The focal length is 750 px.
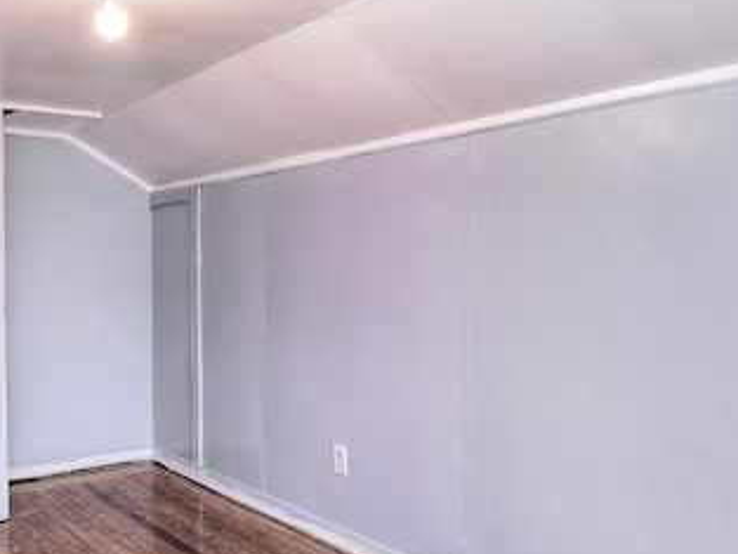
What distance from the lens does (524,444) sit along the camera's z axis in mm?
2942

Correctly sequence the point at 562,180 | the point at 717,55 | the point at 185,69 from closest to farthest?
1. the point at 717,55
2. the point at 562,180
3. the point at 185,69

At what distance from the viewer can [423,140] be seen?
3.29 m

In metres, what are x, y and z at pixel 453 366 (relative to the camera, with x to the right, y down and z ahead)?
(0.33, 0.37, 3.19)

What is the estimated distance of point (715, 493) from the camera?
2.45 m

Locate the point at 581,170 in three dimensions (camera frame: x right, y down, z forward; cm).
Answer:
(71, -37, 277)

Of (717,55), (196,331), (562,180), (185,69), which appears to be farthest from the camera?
(196,331)

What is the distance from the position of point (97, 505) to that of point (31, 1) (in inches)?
116

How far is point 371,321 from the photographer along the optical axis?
3.56m

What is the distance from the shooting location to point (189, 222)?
4.79 metres

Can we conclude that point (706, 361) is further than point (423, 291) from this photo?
No

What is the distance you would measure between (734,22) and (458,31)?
777 mm

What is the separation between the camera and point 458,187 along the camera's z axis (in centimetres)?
316

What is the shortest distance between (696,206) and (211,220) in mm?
2930

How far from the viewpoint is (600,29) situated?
7.79 feet

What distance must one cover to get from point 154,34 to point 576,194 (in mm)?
1681

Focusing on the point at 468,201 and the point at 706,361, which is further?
the point at 468,201

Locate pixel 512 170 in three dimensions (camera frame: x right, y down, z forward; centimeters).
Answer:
(52, -40, 297)

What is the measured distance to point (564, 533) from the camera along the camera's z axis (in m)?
2.82

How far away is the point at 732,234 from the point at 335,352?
6.21 ft

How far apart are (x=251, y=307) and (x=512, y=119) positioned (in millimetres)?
2008

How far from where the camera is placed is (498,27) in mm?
2483

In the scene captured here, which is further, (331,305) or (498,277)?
(331,305)
